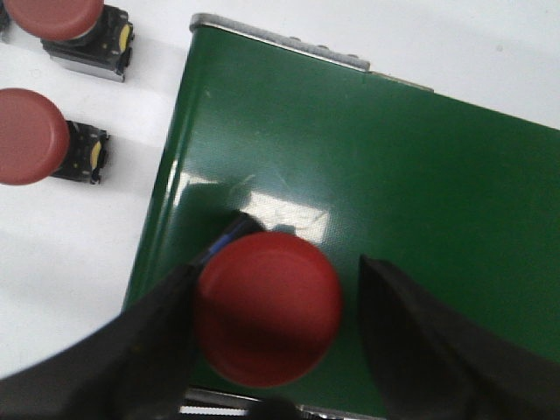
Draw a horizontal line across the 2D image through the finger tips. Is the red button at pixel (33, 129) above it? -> yes
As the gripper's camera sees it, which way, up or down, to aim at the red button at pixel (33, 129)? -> up
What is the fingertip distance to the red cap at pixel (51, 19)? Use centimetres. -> 14.8 cm
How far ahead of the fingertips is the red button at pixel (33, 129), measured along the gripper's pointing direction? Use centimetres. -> 7.3 cm
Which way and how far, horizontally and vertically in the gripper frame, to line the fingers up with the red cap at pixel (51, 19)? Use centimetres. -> 9.0 cm to the left and 7.5 cm up
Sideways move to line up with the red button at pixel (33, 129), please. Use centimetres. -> 9.6 cm to the left
